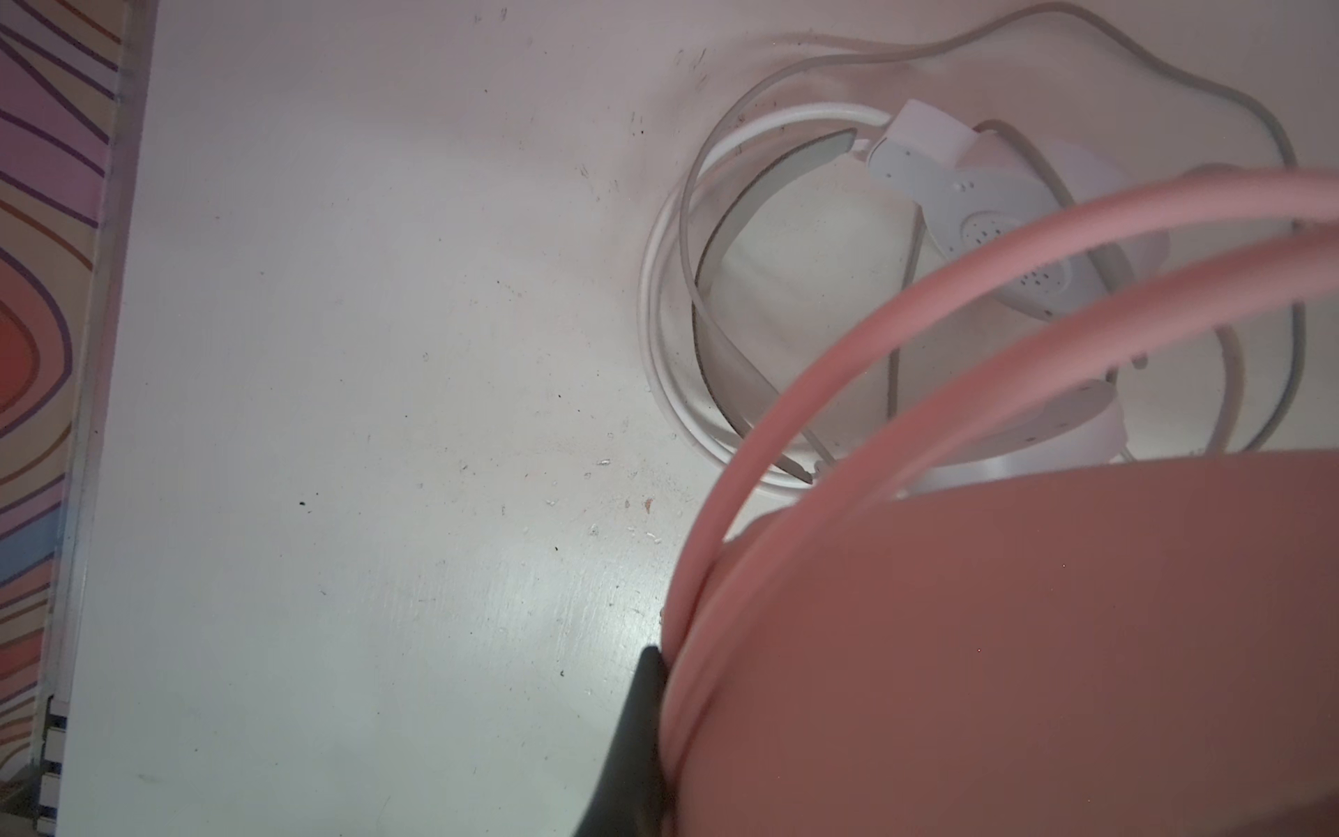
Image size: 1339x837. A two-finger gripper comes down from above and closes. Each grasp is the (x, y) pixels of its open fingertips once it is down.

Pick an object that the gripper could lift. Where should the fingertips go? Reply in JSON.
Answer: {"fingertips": [[815, 42], [831, 96]]}

